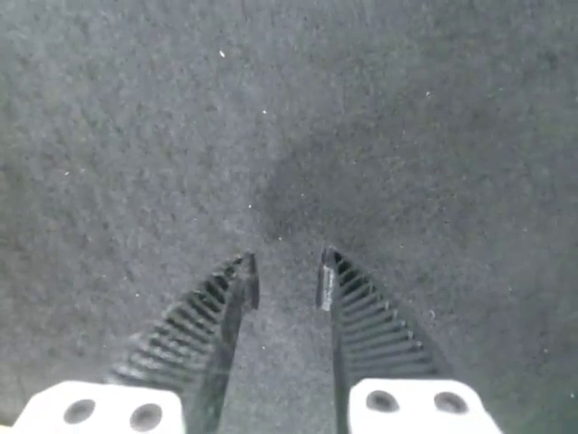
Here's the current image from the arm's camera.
<question>how about pixel (397, 107), is it farther than 0.092 metres from the camera
A: Yes B: No</question>
<answer>A</answer>
<question>Give me the range from the camera to pixel (377, 89).
A: 0.178 metres B: 0.090 metres C: 0.126 metres</question>
<answer>C</answer>
<question>does pixel (530, 129) exceed 0.2 metres in distance from the camera
A: No B: Yes</question>
<answer>A</answer>
